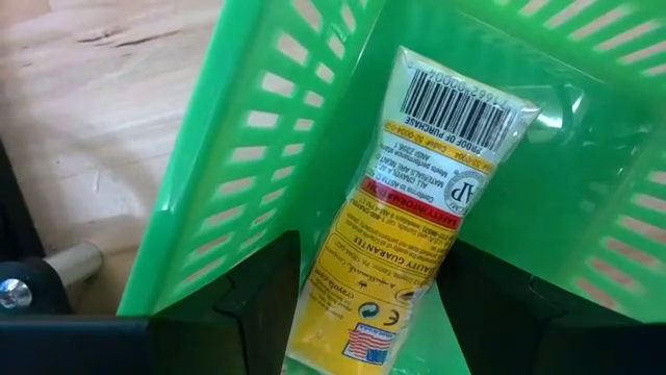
Aligning the TCP with the yellow labelled pack requires a shift to the right.
With the gripper as reference, the green basket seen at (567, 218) sits to the right.
